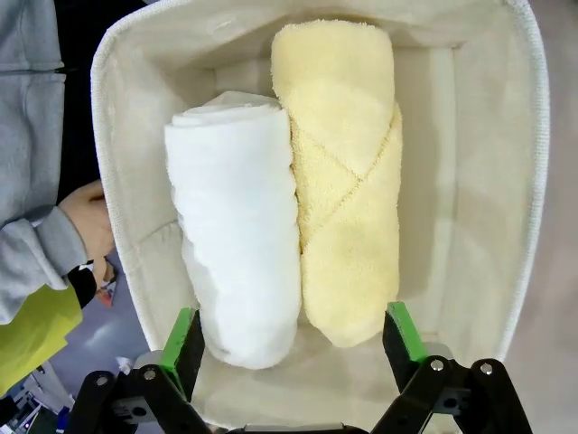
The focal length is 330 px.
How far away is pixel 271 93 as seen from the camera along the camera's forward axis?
0.816ft

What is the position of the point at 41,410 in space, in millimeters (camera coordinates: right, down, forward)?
(-1126, 862, 998)

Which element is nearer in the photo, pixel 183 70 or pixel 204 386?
pixel 183 70

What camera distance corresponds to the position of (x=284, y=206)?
0.639 ft

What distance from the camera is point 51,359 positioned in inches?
84.13

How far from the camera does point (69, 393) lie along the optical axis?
2.233m

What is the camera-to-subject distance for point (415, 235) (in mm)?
261

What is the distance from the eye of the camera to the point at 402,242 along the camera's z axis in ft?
0.875

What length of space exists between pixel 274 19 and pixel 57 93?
281 millimetres

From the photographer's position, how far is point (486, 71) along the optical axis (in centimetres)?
15.3

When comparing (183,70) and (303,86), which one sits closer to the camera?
(303,86)

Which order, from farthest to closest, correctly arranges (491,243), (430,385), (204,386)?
1. (204,386)
2. (491,243)
3. (430,385)

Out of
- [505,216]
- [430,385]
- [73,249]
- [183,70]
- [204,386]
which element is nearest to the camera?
[430,385]

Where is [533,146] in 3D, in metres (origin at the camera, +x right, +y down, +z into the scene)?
(0.102, -0.032, 0.107)

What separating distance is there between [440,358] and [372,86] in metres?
0.149

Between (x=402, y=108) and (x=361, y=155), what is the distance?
0.078 metres

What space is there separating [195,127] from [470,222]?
0.637ft

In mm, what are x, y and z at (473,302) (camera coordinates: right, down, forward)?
(130, 57, 200)

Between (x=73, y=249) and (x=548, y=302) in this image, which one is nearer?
(x=548, y=302)

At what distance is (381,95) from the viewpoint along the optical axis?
0.586ft

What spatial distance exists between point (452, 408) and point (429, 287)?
199 mm

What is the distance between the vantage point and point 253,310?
0.713ft

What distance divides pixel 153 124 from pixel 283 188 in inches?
3.69
